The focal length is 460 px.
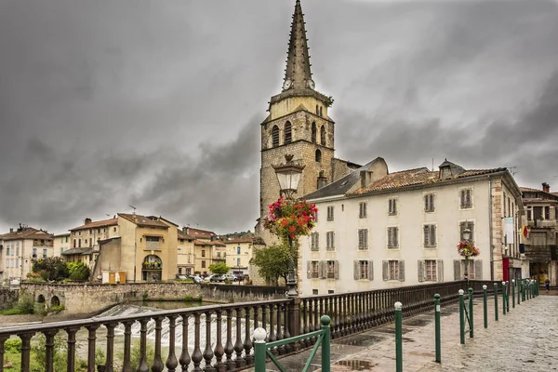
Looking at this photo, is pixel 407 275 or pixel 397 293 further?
pixel 407 275

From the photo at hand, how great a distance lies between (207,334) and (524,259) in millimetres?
35927

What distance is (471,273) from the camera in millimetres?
29016

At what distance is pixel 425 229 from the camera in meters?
31.7

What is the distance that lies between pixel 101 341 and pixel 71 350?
82.7 ft

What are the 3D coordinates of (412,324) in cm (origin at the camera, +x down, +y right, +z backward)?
(348, 336, -1147)

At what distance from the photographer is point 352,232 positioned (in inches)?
1422

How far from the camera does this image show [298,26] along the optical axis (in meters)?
59.9

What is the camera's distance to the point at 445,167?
3178 centimetres

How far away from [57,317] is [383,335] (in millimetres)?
44661

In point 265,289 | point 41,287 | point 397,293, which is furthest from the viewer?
point 41,287

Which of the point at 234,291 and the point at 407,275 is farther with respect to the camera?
the point at 234,291

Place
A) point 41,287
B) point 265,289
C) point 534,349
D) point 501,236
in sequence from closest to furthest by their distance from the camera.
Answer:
1. point 534,349
2. point 501,236
3. point 265,289
4. point 41,287

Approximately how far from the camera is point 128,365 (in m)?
5.14

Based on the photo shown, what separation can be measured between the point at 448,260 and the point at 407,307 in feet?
61.6

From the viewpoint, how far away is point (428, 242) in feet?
103

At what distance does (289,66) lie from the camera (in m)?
59.0

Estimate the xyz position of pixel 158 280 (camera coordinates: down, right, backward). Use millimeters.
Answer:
(12258, -15640, -59188)

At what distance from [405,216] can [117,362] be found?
70.7ft

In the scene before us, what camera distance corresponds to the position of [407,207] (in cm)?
3303

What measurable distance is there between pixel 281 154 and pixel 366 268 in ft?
79.3

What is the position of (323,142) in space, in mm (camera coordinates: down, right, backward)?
(-5399, 5516, -56906)
